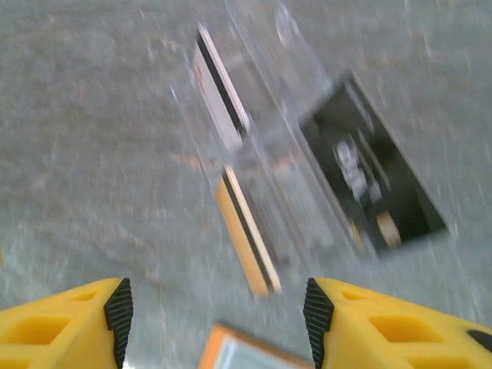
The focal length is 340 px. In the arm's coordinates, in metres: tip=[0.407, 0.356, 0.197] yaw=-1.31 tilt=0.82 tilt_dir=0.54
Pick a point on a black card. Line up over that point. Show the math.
Black card: pixel (384, 202)
Going straight down, the gripper lands at: (277, 285)
Error right in the image: about 0.059 m
Error up in the image: about 0.037 m
Image right, in the arm's axes = (cos(yaw), sin(yaw)) = (cos(-1.31), sin(-1.31)) = (0.258, -0.966)
Image up, in the arm's axes = (-sin(yaw), cos(yaw)) = (0.966, 0.258)
Move = error right * image right + error up * image up = 0.059 * (0.258, -0.966) + 0.037 * (0.966, 0.258) = (0.051, -0.047) m
Target = tip + move = (0.407, 0.356) + (0.051, -0.047) = (0.458, 0.309) m
Length of the move = sqrt(0.051^2 + (-0.047)^2) = 0.069 m
Lined up already (within 0.02 m)? 0.069 >= 0.02, so no
